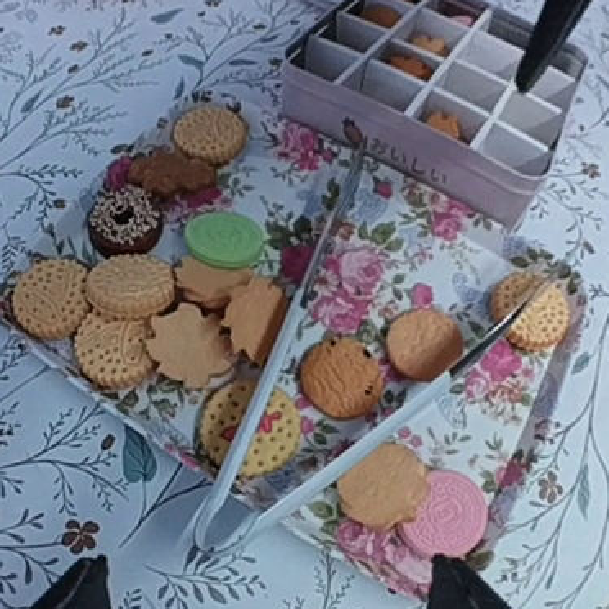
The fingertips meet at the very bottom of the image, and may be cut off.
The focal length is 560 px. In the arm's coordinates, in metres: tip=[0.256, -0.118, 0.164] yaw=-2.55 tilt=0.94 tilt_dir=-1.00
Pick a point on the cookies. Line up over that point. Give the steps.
Cookies: pixel (192, 313)
Spot straight below the gripper: (263, 584)
Error right in the image ~ -0.036 m
Error up in the image ~ 0.129 m
Image right, in the arm's axes = (cos(yaw), sin(yaw)) = (cos(-2.55), sin(-2.55)) = (-0.830, -0.558)
Image up, in the arm's axes = (-sin(yaw), cos(yaw)) = (0.558, -0.830)
Move = error right * image right + error up * image up = -0.036 * (-0.830, -0.558) + 0.129 * (0.558, -0.830) = (0.102, -0.087) m
Goal = tip + move = (0.256, -0.118) + (0.102, -0.087) = (0.358, -0.205) m
Length of the move = sqrt(0.102**2 + (-0.087)**2) = 0.134 m
Lined up before moving (within 0.02 m)? 0.134 >= 0.02, so no
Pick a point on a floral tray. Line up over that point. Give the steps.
Floral tray: pixel (470, 387)
Spot straight below the gripper: (263, 584)
Error right in the image ~ 0.109 m
Error up in the image ~ 0.096 m
Image right, in the arm's axes = (cos(yaw), sin(yaw)) = (cos(-2.55), sin(-2.55)) = (-0.830, -0.558)
Image up, in the arm's axes = (-sin(yaw), cos(yaw)) = (0.558, -0.830)
Move = error right * image right + error up * image up = 0.109 * (-0.830, -0.558) + 0.096 * (0.558, -0.830) = (-0.037, -0.141) m
Goal = tip + move = (0.256, -0.118) + (-0.037, -0.141) = (0.219, -0.259) m
Length of the move = sqrt((-0.037)**2 + (-0.141)**2) = 0.146 m
Lined up before moving (within 0.02 m)? 0.146 >= 0.02, so no
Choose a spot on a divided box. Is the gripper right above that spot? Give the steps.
Divided box: pixel (495, 141)
Spot straight below the gripper: (263, 584)
Error right in the image ~ 0.143 m
Error up in the image ~ 0.239 m
Image right, in the arm's axes = (cos(yaw), sin(yaw)) = (cos(-2.55), sin(-2.55)) = (-0.830, -0.558)
Image up, in the arm's axes = (-sin(yaw), cos(yaw)) = (0.558, -0.830)
Move = error right * image right + error up * image up = 0.143 * (-0.830, -0.558) + 0.239 * (0.558, -0.830) = (0.015, -0.278) m
Goal = tip + move = (0.256, -0.118) + (0.015, -0.278) = (0.271, -0.396) m
Length of the move = sqrt(0.015**2 + (-0.278)**2) = 0.278 m
Lined up (within 0.02 m)? 0.278 >= 0.02, so no
